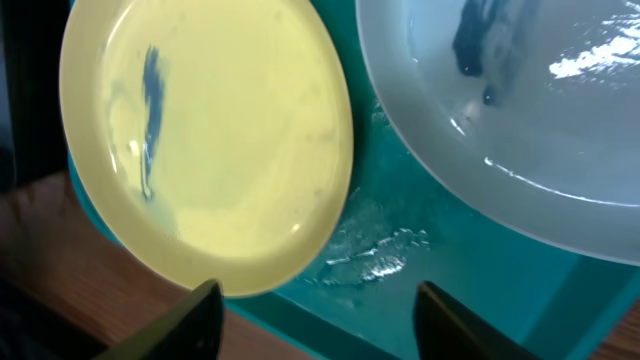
What's the range from the camera to pixel 534,281?
Answer:
0.143 meters
What's the range from the camera to pixel 445,47?
Answer:
0.129 meters
What's the range from the camera to pixel 473,83?
Answer:
0.129 meters
What's the range from the camera to pixel 21,79?
Answer:
0.185 meters
What's the range from the camera to pixel 207,111?
Answer:
0.180 meters
What's the range from the camera to pixel 206,226?
Answer:
0.201 meters
What's the distance from my viewpoint to pixel 27,105?
Answer:
0.193 meters
How far would I have to move to get from pixel 207,111 to pixel 534,281 in a straight line?
Answer:
0.182 meters
